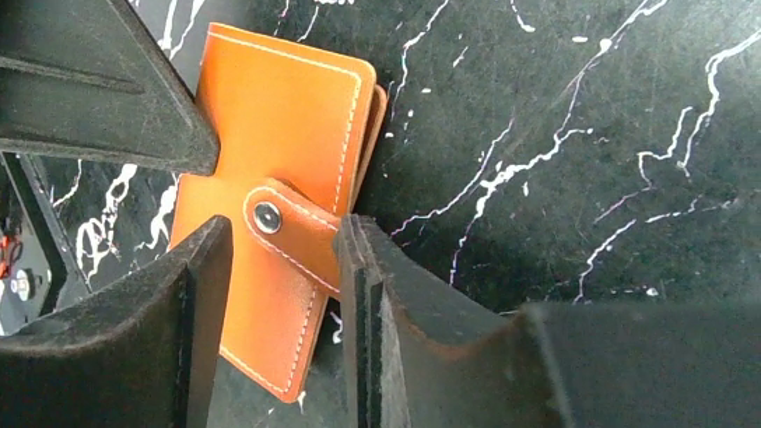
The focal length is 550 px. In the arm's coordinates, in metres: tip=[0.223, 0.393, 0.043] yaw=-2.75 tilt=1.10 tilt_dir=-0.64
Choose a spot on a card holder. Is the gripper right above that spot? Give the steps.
Card holder: pixel (295, 111)
Spot straight below the gripper: (305, 221)
Offset right in the picture: about -0.005 m
Offset up in the picture: about 0.031 m
Picture right, in the arm's axes = (cos(yaw), sin(yaw)) = (cos(-2.75), sin(-2.75)) = (-0.924, -0.382)
Picture up, in the arm's axes = (-sin(yaw), cos(yaw)) = (0.382, -0.924)
Move = offset right * picture right + offset up * picture up = -0.005 * (-0.924, -0.382) + 0.031 * (0.382, -0.924) = (0.016, -0.027) m
New position = tip + move = (0.223, 0.393) + (0.016, -0.027) = (0.239, 0.366) m
Length of the move = sqrt(0.016^2 + (-0.027)^2) = 0.031 m
Lined up (within 0.02 m)? 0.031 >= 0.02, so no
